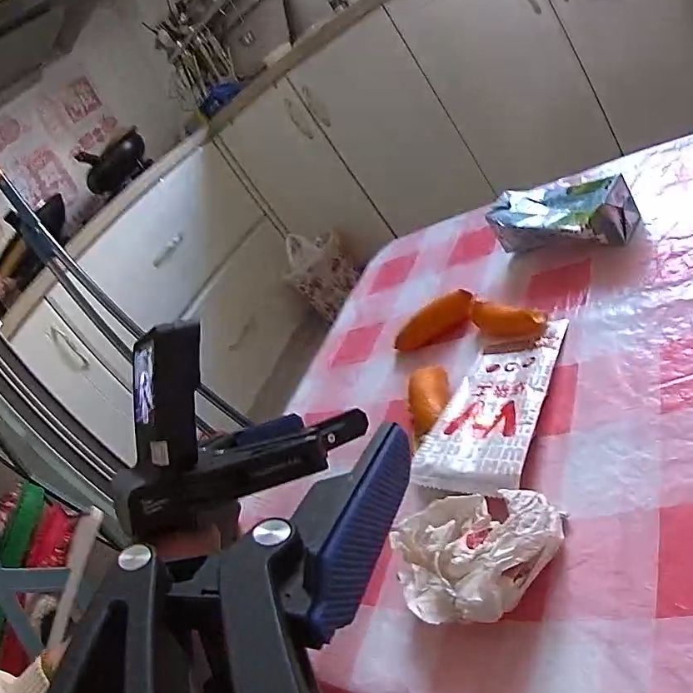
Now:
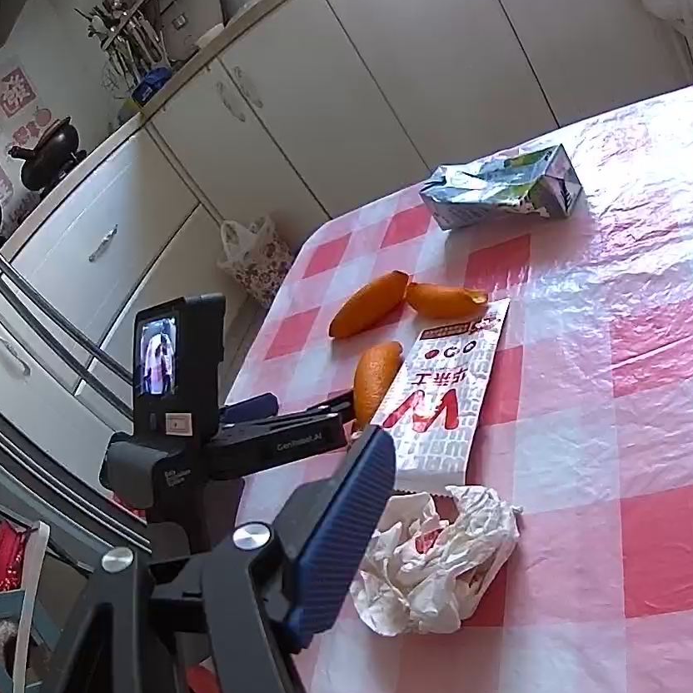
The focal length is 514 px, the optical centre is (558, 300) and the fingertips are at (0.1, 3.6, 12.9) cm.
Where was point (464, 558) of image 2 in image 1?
[510, 552]
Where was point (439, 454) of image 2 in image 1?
[496, 458]
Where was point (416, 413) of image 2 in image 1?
[476, 421]
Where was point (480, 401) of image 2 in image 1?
[537, 412]
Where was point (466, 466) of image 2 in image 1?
[521, 471]
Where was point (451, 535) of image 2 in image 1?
[500, 534]
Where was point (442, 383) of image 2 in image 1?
[502, 395]
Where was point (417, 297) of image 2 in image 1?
[480, 315]
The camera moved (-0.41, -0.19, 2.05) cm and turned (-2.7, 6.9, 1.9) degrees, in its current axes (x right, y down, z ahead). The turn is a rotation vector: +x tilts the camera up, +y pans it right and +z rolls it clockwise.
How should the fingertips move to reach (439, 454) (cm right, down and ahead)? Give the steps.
Same point in image 1: (496, 458)
Lens distortion: too large to triangulate
Estimated depth ≈ 25.4 cm
Right of the camera ≈ -6.2 cm
Down from the camera ≈ 8.0 cm
Offset = (right, down, depth) - fingertips = (-6.2, 8.0, 25.4) - (0.1, 3.6, 12.9) = (-6.3, 4.4, 12.5) cm
Between the fingers? no
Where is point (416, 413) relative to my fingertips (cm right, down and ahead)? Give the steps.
Same point in image 1: (476, 421)
Lens distortion: too large to triangulate
Estimated depth ≈ 28.5 cm
Right of the camera ≈ -8.2 cm
Down from the camera ≈ 6.5 cm
Offset = (right, down, depth) - fingertips = (-8.2, 6.5, 28.5) - (0.1, 3.6, 12.9) = (-8.3, 2.9, 15.6) cm
Between the fingers? no
